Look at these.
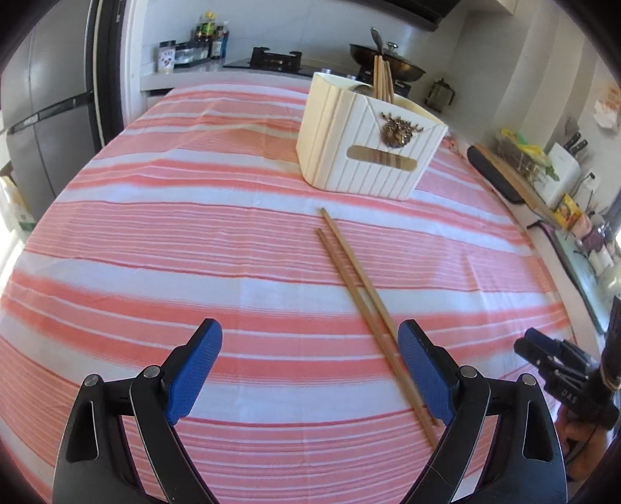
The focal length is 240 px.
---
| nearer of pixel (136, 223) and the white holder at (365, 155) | pixel (136, 223) |
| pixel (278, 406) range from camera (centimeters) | 12.6 |
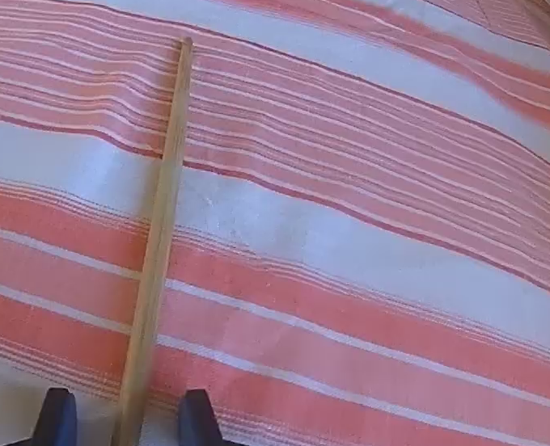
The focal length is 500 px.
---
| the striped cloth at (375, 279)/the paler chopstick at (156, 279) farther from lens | striped cloth |
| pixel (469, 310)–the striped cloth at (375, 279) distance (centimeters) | 3.9 |
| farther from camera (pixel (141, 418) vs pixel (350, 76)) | pixel (350, 76) |
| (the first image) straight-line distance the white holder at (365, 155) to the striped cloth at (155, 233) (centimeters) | 22.8 |
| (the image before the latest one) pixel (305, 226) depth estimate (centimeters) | 23.0 |
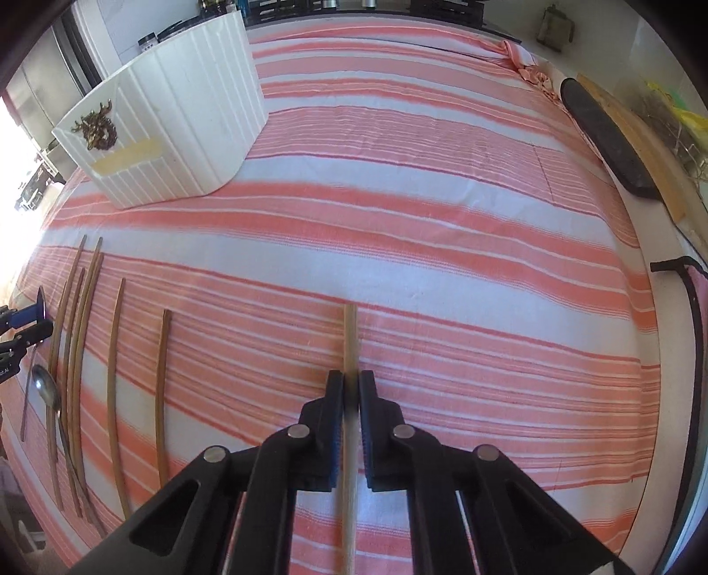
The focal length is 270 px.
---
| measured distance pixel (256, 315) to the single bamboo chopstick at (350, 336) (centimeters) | 5.1 |
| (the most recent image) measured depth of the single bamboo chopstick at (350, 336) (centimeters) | 13.0 |
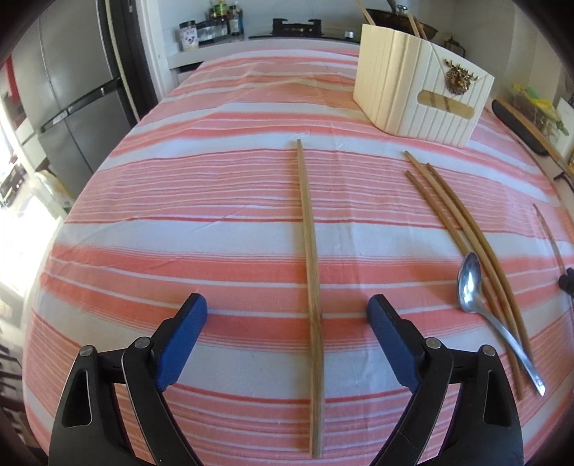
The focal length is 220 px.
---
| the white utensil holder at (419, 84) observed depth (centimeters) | 15.3 |
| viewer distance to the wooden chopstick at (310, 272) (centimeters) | 12.4 |
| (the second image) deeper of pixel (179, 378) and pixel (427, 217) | pixel (427, 217) |
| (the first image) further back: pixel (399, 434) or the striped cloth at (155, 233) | striped cloth at (155, 233) |
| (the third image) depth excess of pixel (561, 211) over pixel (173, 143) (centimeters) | 2.3 |
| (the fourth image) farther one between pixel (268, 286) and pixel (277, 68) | pixel (277, 68) |
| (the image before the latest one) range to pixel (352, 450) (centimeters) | 11.3 |
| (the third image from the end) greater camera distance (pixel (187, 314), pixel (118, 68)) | pixel (118, 68) |
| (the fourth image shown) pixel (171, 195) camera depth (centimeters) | 16.0 |
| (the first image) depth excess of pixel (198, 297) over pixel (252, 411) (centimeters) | 4.0 |
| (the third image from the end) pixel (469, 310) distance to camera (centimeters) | 16.5 |
